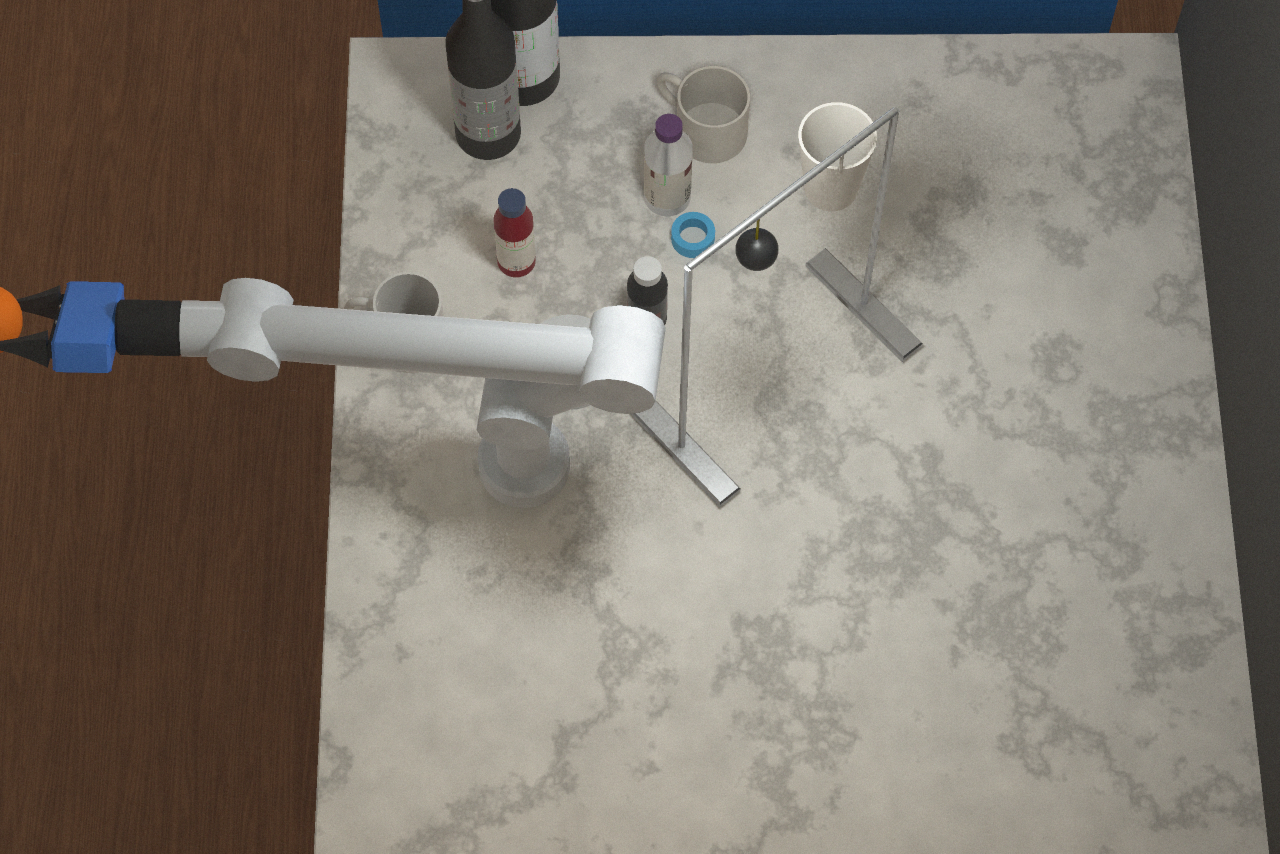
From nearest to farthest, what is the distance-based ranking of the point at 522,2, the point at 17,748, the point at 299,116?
1. the point at 522,2
2. the point at 17,748
3. the point at 299,116

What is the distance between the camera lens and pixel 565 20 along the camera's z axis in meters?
3.733

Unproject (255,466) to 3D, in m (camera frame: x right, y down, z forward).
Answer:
(-0.545, 0.056, 3.866)

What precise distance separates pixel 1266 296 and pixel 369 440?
3.170 feet

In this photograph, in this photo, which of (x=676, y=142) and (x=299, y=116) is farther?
(x=299, y=116)

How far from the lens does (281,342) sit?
9.149 feet

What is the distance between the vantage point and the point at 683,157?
3.002 meters

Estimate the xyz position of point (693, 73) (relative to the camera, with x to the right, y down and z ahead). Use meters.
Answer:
(0.061, -0.401, 3.091)

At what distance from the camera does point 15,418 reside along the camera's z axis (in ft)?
12.787

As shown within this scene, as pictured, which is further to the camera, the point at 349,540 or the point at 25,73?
the point at 25,73

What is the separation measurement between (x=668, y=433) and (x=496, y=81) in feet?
1.411

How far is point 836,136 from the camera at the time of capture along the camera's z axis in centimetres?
276.7

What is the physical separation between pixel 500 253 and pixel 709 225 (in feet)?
0.787

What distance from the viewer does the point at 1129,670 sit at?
2.864 metres

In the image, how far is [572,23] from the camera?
3740mm

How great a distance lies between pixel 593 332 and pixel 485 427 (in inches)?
6.88

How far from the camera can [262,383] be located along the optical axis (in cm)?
392.3
